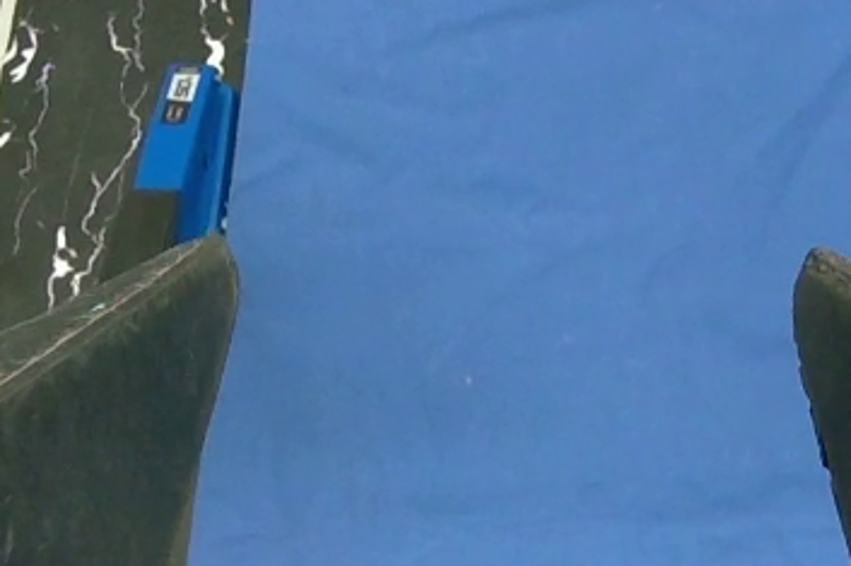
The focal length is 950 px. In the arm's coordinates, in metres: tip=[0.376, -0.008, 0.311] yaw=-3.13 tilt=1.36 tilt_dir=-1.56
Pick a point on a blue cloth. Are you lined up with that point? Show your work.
Blue cloth: pixel (514, 478)
Going straight down, the gripper lands at: (505, 505)
Gap right in the picture ≈ 0.004 m
Gap up in the picture ≈ 0.012 m
Picture right, in the arm's axes = (cos(yaw), sin(yaw)) = (cos(-3.13), sin(-3.13)) = (-1.000, -0.012)
Picture up, in the arm's axes = (-sin(yaw), cos(yaw)) = (0.012, -1.000)
Move = gap right * picture right + gap up * picture up = 0.004 * (-1.000, -0.012) + 0.012 * (0.012, -1.000) = (-0.004, -0.012) m
Target = tip + move = (0.376, -0.008) + (-0.004, -0.012) = (0.372, -0.020) m
Distance to move = sqrt((-0.004)^2 + (-0.012)^2) = 0.013 m
Lined up (within 0.02 m)? 0.013 < 0.02, so yes
